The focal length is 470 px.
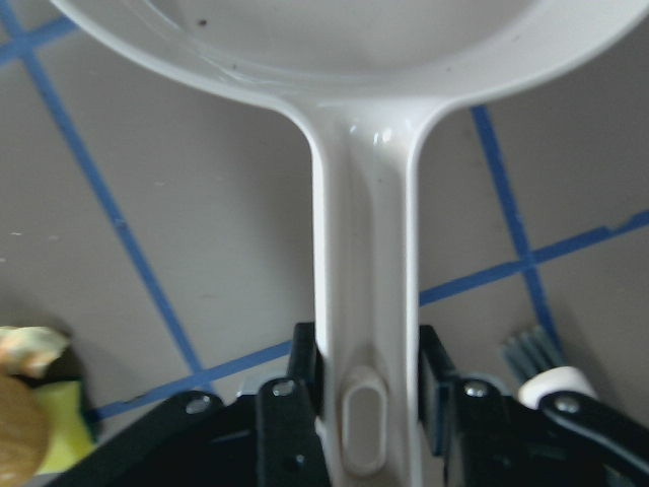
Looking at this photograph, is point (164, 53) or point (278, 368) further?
point (278, 368)

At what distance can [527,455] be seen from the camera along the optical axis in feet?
0.273

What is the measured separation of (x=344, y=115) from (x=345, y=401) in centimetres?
8.5

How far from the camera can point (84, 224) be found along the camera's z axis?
0.908ft

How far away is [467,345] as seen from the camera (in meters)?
0.295

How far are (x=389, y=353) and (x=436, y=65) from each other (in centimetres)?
10.3

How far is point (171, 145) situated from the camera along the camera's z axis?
0.269m

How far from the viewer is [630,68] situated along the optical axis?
10.49 inches

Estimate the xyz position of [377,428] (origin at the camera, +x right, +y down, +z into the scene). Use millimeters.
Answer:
(15, 56, 143)

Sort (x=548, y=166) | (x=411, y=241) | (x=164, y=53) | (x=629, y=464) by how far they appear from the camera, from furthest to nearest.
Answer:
1. (x=548, y=166)
2. (x=164, y=53)
3. (x=411, y=241)
4. (x=629, y=464)

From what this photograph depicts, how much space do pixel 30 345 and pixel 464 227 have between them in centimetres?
27.4

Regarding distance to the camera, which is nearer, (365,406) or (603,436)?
(603,436)

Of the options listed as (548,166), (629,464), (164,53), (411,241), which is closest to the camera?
(629,464)

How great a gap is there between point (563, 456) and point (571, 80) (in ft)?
0.773

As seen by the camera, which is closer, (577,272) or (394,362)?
(394,362)

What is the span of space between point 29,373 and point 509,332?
11.82 inches

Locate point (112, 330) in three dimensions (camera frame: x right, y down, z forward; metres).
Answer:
(-0.132, 0.052, 0.289)

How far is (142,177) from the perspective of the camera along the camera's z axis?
0.272 metres

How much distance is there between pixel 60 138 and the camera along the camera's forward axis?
0.267 m

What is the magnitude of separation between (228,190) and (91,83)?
95 millimetres

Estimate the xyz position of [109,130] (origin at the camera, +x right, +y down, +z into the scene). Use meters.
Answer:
(-0.124, -0.065, 0.267)

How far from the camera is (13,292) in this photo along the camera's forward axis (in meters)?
0.284

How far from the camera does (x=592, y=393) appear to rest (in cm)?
30.3
